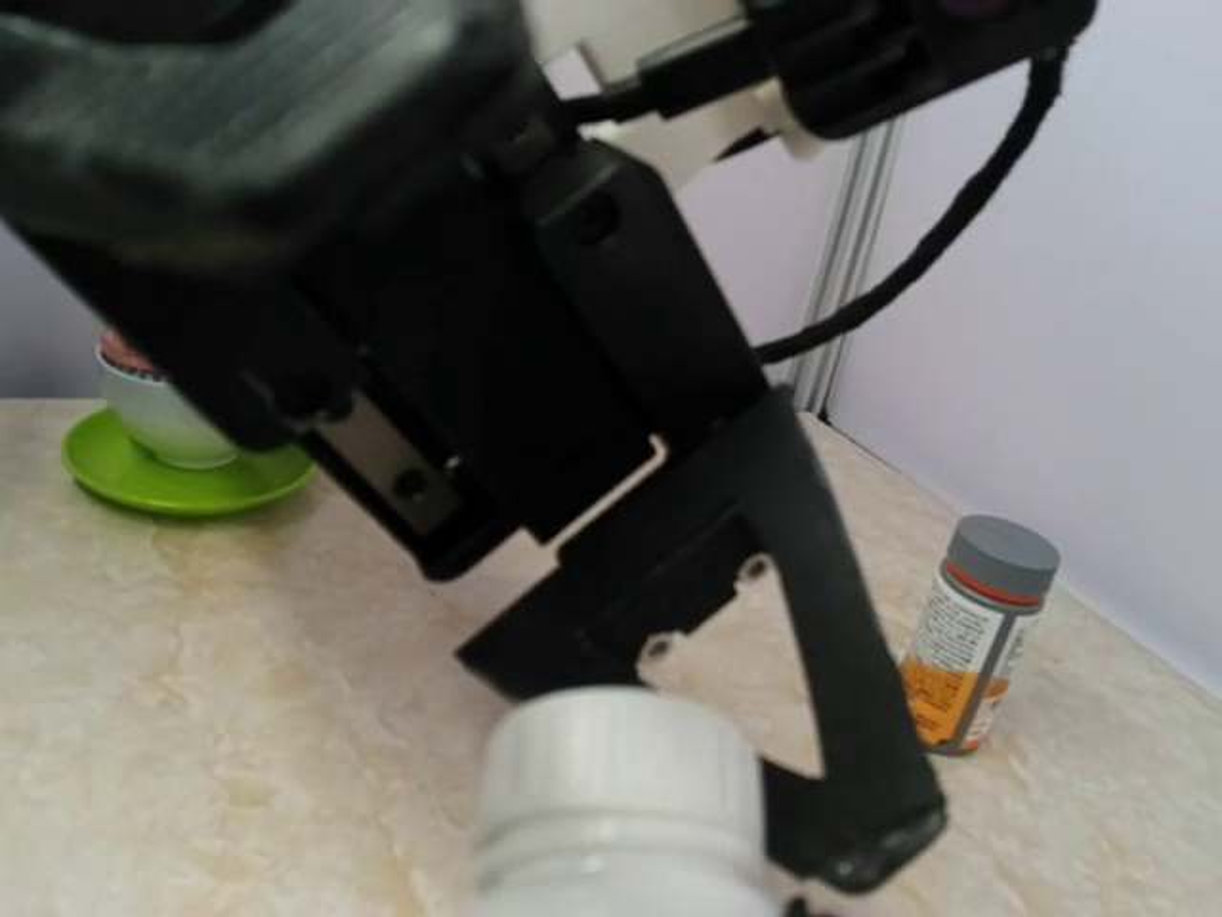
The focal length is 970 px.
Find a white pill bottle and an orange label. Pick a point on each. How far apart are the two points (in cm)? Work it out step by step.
White pill bottle: pixel (611, 805), depth ≈ 9.0 cm
Orange label: pixel (974, 640), depth ≈ 42.5 cm
Offset across the image ≈ 17.7 cm
Depth offset = 42.5 − 9.0 = 33.5 cm
Total distance = √(offset across the image² + depth offset²) = √(17.7² + 33.5²) = 37.9 cm
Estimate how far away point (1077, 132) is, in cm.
68.3
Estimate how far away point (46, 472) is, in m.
0.517
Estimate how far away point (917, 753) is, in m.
0.110
